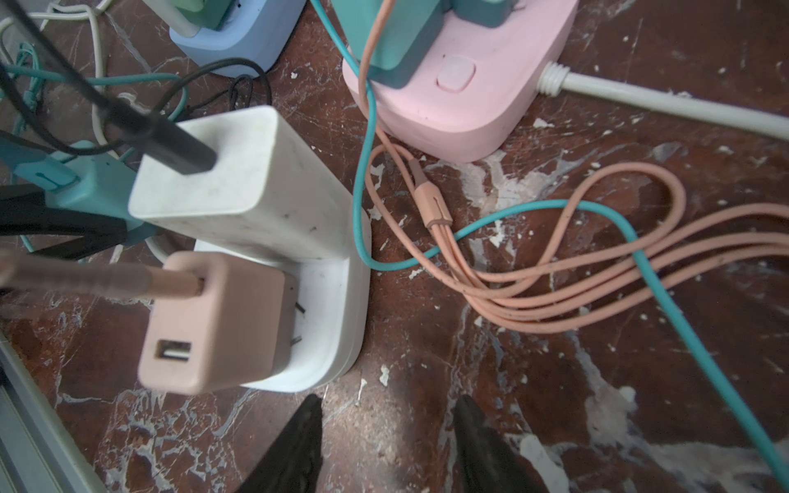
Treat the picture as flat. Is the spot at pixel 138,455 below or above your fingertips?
Below.

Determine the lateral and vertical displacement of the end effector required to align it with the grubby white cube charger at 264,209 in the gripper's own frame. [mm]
Left: 32 mm, up: 62 mm.

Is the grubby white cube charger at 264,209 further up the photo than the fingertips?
Yes.

